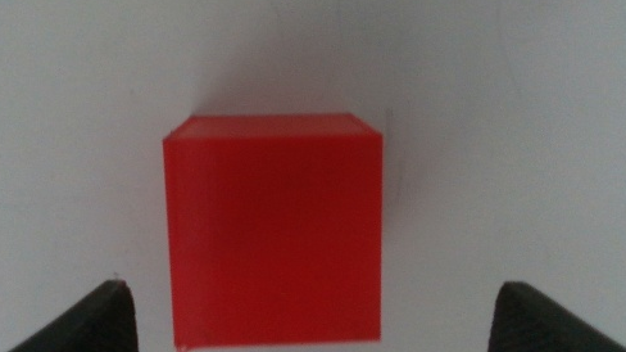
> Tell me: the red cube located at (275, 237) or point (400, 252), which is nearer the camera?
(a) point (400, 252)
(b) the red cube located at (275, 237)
(b)
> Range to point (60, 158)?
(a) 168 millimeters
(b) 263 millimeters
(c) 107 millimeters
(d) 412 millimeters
(a)
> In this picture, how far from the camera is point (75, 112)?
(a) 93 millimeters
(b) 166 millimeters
(b)
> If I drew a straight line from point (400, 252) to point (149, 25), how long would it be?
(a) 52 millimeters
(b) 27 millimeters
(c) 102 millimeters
(c)
